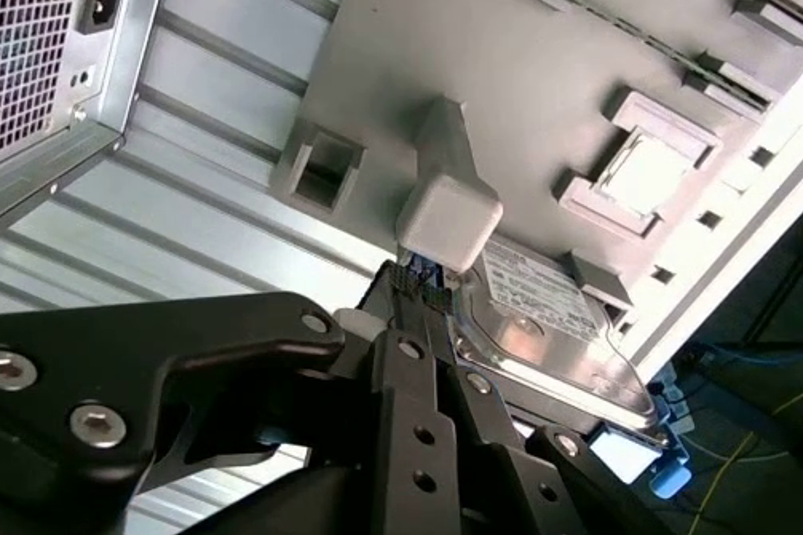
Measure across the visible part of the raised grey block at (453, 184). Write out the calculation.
Physical span ~ 2.7 cm
Opposite edges: (417, 176), (497, 195)
Span in pixels = sqrt((497 - 417)**2 + (195 - 176)**2) = 82 px
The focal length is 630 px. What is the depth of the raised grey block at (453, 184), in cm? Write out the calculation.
Distance = focal length * physical span / span in pixels = 630 * 2.7 / 82 = 20.7 cm
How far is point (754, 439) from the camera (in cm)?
141.6
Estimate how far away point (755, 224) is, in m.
0.355
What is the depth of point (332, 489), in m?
0.087
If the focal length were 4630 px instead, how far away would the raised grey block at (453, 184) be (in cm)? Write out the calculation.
Distance = focal length * physical span / span in pixels = 4630 * 2.7 / 82 = 152.5 cm
